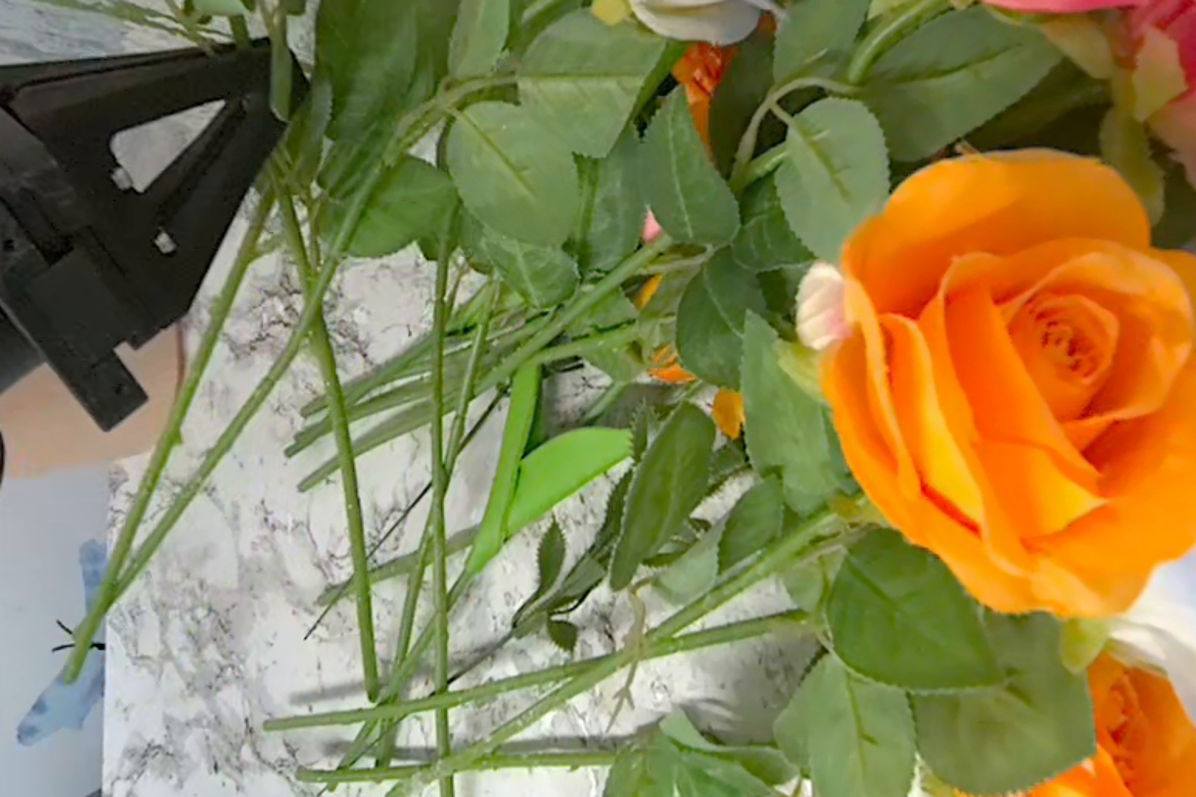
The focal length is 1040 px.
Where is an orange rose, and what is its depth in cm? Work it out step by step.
Location: (1034, 406)
Opposite edges: (885, 520), (1167, 251)
Size in the image = sqrt((1167 - 885)^2 + (520 - 251)^2) = 390 px
True size: about 6.8 cm
Depth = focal length * true size / size in the image = 1040 * 6.8 / 390 = 18.1 cm
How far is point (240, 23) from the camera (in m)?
0.290
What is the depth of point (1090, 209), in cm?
19.2
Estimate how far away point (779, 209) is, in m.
0.267
